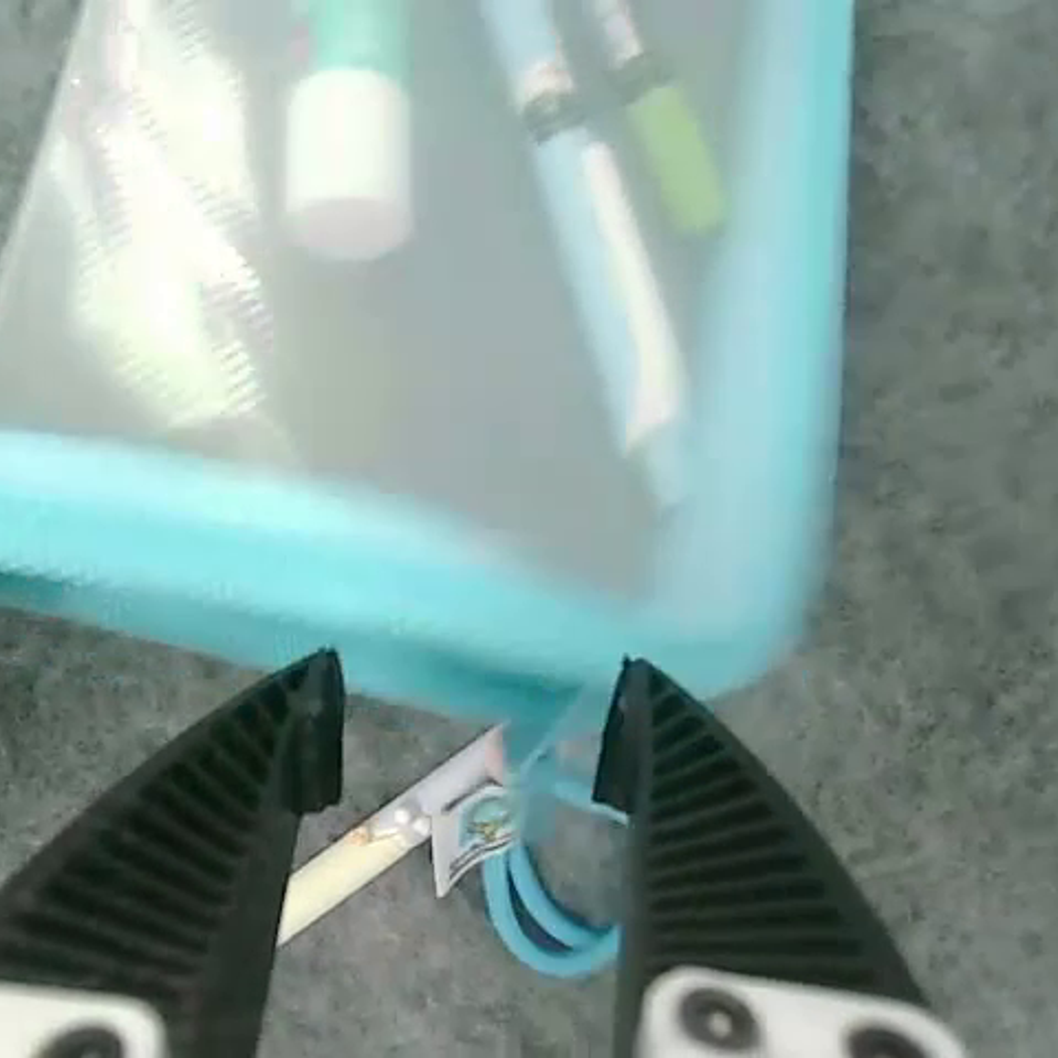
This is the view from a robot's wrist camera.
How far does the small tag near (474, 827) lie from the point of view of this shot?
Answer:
Estimated at 0.250m.
